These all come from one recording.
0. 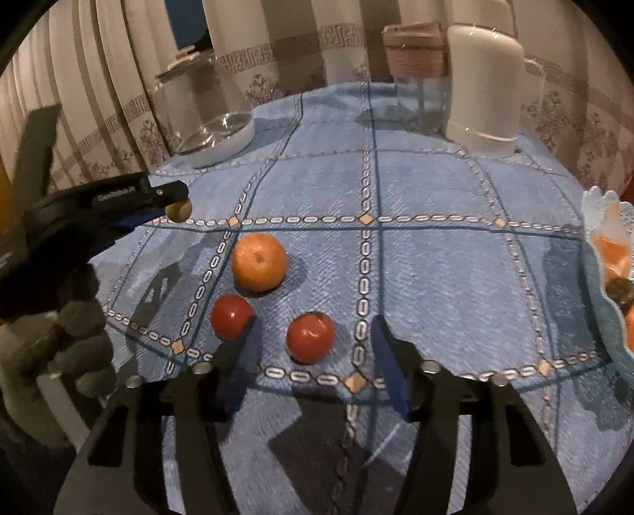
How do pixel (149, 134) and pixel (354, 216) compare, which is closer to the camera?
Pixel (354, 216).
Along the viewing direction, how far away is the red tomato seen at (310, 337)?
Approximately 4.9 in.
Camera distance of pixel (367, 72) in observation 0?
Approximately 13.8 in.
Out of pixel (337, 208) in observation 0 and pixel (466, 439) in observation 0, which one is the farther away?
Pixel (337, 208) in observation 0.
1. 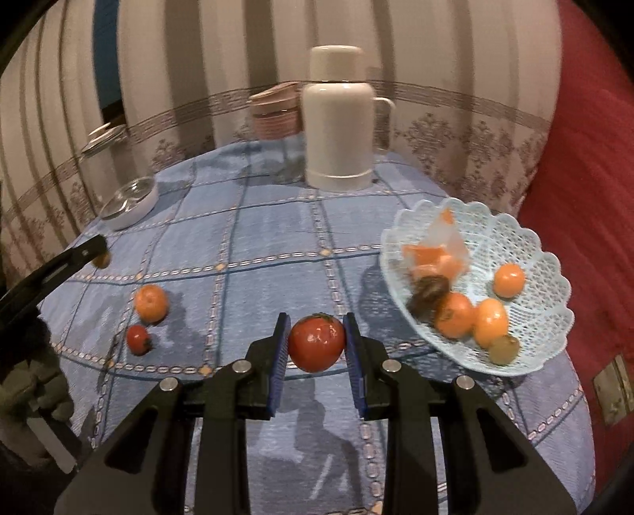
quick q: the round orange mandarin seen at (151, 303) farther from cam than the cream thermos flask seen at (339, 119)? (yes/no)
No.
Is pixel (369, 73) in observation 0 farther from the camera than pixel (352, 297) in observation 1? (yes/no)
Yes.
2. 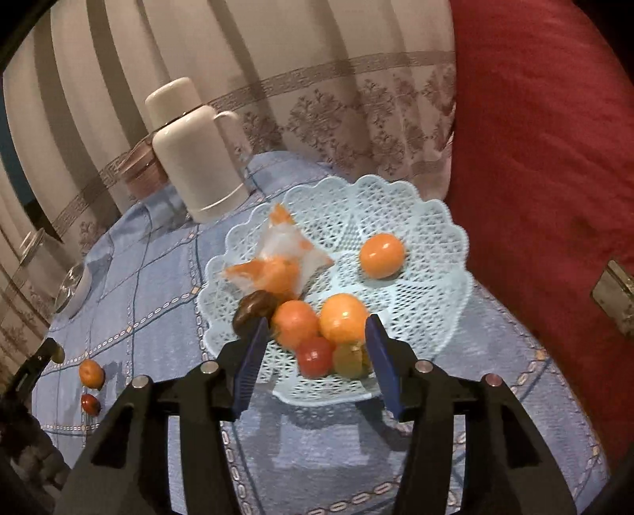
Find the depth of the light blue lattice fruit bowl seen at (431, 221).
Approximately 7.5 in.
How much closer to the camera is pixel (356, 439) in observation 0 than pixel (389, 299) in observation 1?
5.2 in.
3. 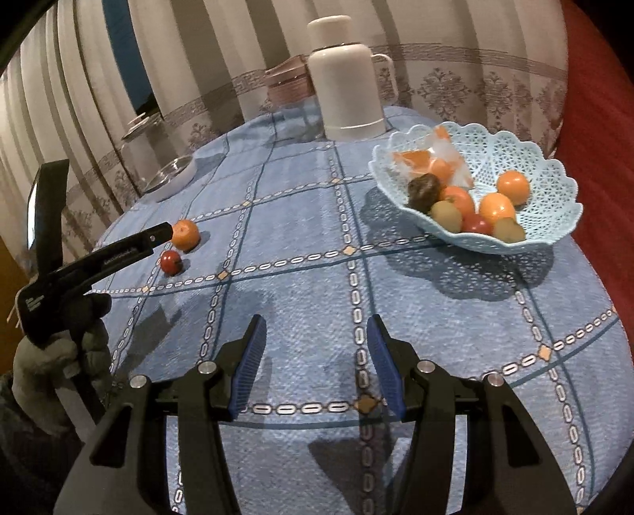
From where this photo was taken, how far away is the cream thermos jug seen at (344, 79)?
Approximately 12.8 in.
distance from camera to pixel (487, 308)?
Approximately 5.4 in.
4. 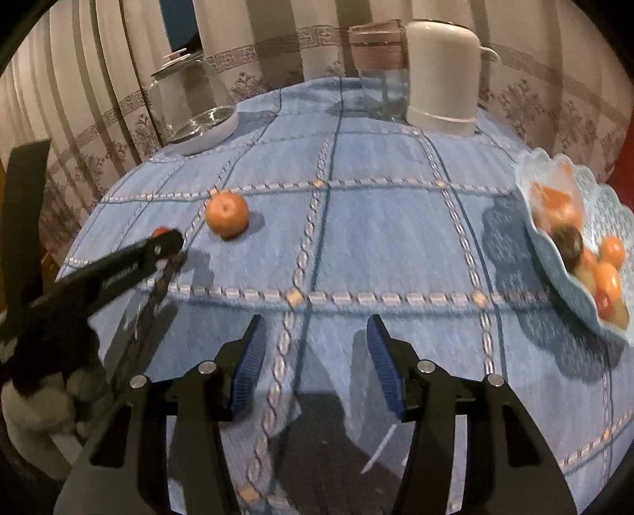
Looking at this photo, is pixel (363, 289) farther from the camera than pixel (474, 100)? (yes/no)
No.
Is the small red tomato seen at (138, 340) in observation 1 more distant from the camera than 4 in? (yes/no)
Yes.
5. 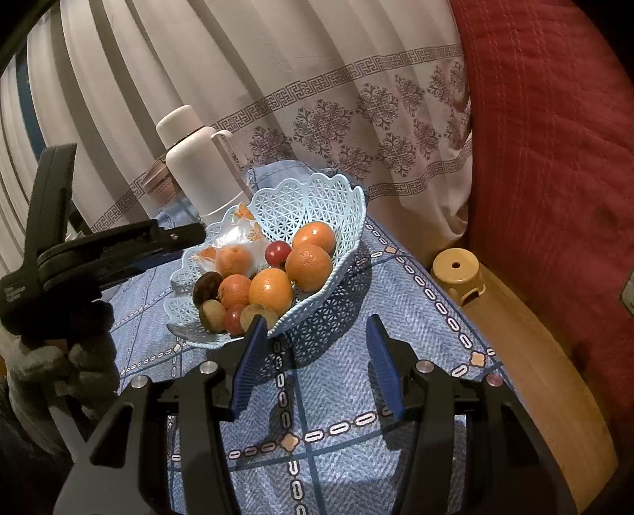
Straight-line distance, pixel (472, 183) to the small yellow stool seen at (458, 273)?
Approximately 14.8 in.
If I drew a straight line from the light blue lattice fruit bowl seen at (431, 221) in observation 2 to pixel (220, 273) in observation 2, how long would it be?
Approximately 7.7 in.
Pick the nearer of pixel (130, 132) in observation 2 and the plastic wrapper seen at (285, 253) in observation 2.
The plastic wrapper seen at (285, 253) in observation 2.
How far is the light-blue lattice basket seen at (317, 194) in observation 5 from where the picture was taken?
Approximately 10.6 in.
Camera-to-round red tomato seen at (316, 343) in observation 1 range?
Approximately 3.9 in.
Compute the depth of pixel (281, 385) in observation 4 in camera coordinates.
Approximately 4.9 in.
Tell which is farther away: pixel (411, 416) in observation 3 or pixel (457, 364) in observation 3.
Pixel (457, 364) in observation 3.
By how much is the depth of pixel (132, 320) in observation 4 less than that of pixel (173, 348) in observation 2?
2.1 in.
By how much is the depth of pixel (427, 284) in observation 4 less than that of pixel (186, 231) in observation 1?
7.3 in.
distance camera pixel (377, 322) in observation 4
Approximately 4.3 in.
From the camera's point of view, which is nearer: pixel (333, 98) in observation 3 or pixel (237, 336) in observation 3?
Pixel (237, 336) in observation 3.
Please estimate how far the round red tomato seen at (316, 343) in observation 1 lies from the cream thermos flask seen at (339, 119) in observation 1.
Approximately 13.0 in.
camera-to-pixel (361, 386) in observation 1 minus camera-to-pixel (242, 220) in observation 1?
Approximately -10.6 in.
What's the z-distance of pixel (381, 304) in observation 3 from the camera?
Approximately 6.6 in.
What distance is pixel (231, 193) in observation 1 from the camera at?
Approximately 16.2 in.
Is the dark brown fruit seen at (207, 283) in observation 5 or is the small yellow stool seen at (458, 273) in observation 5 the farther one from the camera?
The small yellow stool.
